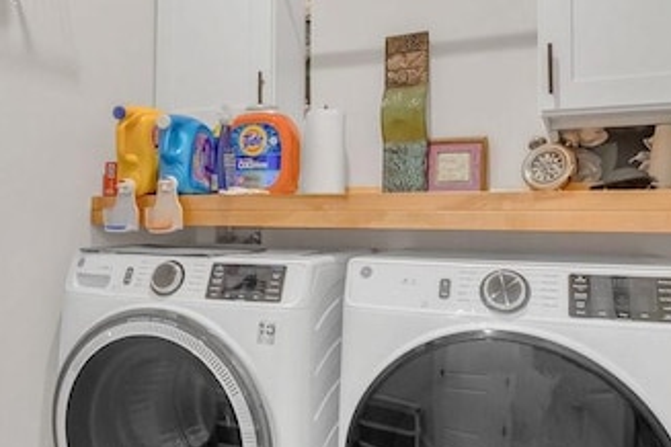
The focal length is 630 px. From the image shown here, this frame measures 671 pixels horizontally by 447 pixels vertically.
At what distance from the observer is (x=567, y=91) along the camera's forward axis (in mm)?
1770

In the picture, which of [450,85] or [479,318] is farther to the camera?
[450,85]

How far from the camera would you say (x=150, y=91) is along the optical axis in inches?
85.5

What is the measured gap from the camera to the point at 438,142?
214 cm

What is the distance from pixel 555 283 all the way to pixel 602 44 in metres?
0.70

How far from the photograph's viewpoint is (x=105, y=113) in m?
1.93

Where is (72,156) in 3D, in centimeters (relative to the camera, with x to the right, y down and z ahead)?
(-78, -20, 178)

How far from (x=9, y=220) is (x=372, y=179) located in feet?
3.97

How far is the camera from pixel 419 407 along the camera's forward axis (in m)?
1.43

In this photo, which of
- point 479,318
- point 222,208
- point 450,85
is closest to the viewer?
point 479,318

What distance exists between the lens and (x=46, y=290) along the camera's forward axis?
1680mm

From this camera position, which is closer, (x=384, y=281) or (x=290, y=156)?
(x=384, y=281)

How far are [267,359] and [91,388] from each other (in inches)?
20.0

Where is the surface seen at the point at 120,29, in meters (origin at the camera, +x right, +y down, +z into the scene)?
(-0.71, -0.65, 2.00)

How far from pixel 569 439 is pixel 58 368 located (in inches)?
49.3

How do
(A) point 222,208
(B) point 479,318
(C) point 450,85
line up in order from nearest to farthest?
(B) point 479,318 < (A) point 222,208 < (C) point 450,85

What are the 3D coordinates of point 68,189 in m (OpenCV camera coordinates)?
(-0.79, -0.10, 1.77)

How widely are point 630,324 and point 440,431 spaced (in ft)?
1.39

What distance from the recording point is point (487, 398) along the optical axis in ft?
4.62

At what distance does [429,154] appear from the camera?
214cm

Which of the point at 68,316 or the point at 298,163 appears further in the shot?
the point at 298,163

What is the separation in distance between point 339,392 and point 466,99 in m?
1.06

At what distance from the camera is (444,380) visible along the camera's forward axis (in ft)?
4.67
